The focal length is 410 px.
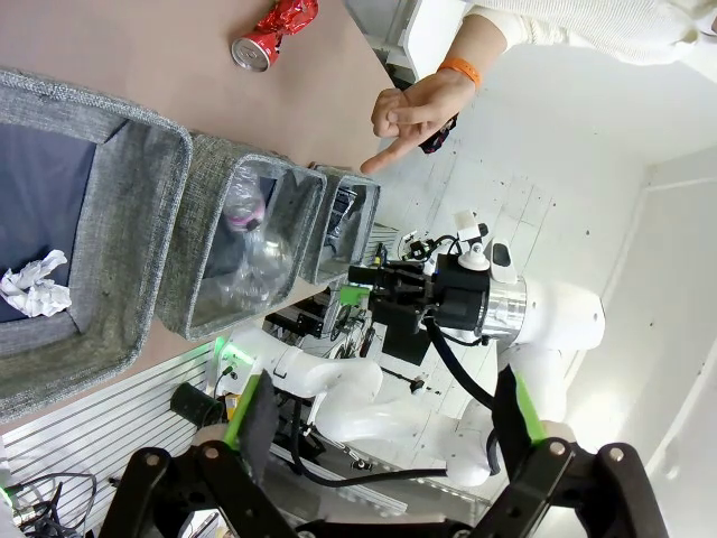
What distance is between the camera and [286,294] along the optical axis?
2.194ft

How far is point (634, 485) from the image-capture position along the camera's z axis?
0.250 ft

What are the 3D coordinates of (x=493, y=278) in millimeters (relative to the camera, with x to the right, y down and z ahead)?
(158, 4, 475)

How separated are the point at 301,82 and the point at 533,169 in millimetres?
3376

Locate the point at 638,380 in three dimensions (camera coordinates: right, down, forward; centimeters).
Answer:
(204.4, 78.3, 246.4)

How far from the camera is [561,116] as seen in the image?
10.386 feet

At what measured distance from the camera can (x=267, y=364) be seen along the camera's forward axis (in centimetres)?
96.4

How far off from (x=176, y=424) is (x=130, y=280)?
2.313 ft

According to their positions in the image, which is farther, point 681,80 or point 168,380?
point 681,80

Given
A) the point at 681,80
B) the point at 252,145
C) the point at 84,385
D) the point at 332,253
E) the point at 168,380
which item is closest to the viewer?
the point at 84,385

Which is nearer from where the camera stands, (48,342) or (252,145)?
(48,342)

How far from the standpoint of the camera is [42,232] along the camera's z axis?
263 millimetres

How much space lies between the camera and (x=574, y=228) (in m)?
3.435

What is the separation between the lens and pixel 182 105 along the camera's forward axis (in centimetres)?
37.1

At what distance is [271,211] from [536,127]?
3476 mm

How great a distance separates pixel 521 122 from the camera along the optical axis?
133.31 inches

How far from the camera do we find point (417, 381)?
3215mm

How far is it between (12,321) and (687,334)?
10.164 feet

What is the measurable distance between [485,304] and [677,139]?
330.1 centimetres

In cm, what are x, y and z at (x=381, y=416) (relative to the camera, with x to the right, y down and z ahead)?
(4.4, 32.4, 89.6)

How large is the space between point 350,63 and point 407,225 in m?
3.042

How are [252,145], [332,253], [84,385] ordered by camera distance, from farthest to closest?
1. [332,253]
2. [252,145]
3. [84,385]
